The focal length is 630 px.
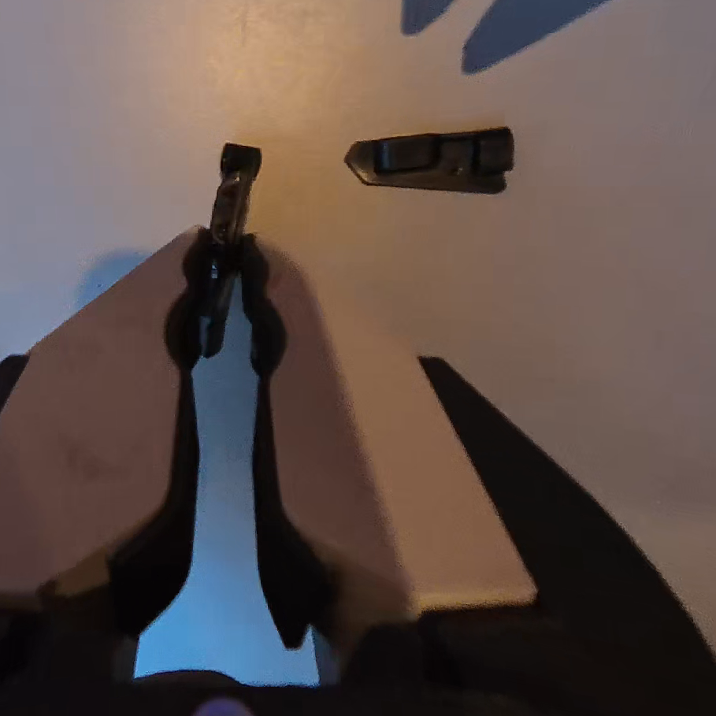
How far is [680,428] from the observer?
0.648 feet

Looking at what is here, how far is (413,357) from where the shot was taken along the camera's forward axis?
98 mm

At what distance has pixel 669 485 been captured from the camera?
0.20 m

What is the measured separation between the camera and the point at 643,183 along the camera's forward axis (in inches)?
6.93

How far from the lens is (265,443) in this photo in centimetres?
8.2

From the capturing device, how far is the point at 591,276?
18.0 centimetres

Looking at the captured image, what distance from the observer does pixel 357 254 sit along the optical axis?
16.5 cm

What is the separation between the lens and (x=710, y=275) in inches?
7.35
